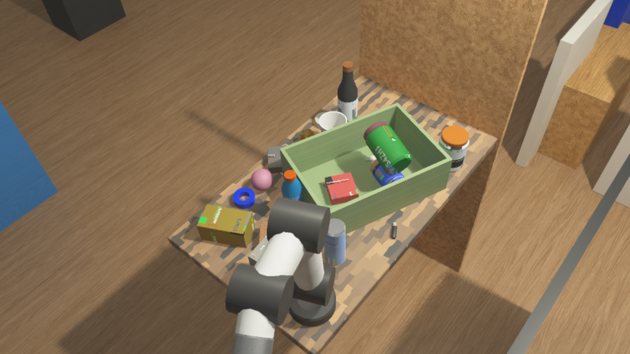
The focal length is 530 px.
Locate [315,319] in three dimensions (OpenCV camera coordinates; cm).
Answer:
(0.2, 32.4, 119.0)

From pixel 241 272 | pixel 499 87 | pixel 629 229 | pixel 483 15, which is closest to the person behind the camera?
pixel 241 272

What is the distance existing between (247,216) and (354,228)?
283mm

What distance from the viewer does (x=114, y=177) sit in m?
2.592

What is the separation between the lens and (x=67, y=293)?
2173 millimetres

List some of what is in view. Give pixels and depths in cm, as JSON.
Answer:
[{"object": "can", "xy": [335, 243], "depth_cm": 124.1}, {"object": "box", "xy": [226, 225], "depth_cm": 133.6}, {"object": "jar", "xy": [387, 148], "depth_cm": 137.4}]

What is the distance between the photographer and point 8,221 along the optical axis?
7.877 ft

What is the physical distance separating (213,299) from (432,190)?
110.8cm

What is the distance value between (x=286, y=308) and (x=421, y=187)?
24.30 inches

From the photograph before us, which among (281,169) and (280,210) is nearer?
(280,210)

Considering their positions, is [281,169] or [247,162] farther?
[247,162]

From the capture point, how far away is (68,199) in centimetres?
250.7

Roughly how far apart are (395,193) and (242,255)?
0.426 metres

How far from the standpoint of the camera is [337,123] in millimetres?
1567

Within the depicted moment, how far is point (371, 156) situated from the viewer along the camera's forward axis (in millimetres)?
1543

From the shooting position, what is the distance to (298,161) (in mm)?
1487

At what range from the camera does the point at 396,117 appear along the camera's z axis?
155.7 centimetres

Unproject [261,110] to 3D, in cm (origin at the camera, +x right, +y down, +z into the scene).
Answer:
(-29.4, -36.7, 287.6)
